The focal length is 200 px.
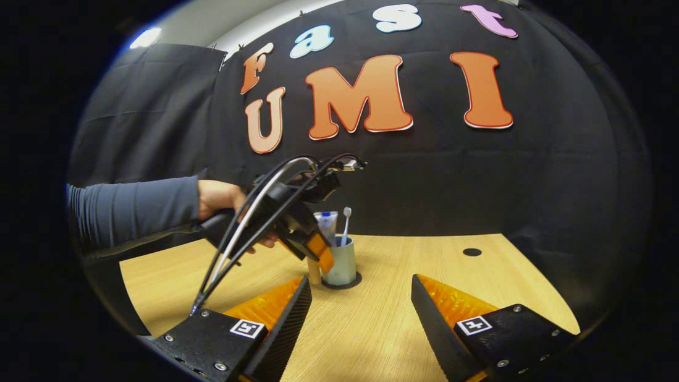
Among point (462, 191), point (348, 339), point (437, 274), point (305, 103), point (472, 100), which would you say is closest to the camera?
point (348, 339)

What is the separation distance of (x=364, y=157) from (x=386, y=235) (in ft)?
1.01

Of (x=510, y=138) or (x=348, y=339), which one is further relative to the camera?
(x=510, y=138)

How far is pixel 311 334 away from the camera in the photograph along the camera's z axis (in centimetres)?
21.6

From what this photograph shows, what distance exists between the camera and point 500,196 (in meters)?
0.44

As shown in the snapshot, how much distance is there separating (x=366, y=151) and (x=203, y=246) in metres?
0.72

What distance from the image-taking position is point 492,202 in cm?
45.5

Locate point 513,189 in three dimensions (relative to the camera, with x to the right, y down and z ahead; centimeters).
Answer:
(49.7, -0.8, 40.9)

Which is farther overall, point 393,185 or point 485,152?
point 393,185

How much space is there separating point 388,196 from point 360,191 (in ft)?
0.32

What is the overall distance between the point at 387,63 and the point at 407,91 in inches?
5.19

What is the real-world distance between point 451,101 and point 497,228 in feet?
1.50

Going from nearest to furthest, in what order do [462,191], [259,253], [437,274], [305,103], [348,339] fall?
1. [348,339]
2. [437,274]
3. [462,191]
4. [259,253]
5. [305,103]

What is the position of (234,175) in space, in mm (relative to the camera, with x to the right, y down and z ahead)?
(-531, -90, 898)

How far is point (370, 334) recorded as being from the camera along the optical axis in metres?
0.21

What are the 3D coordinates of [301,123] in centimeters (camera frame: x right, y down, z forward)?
(-14.0, -27.5, 67.5)

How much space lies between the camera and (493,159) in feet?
1.38

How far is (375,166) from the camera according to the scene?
0.60 metres

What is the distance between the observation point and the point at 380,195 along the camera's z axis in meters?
0.62

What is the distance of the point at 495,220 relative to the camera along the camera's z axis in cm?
46.3

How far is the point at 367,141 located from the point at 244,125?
0.62 metres

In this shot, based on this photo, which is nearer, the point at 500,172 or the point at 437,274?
the point at 437,274

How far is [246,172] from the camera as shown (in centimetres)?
88.2
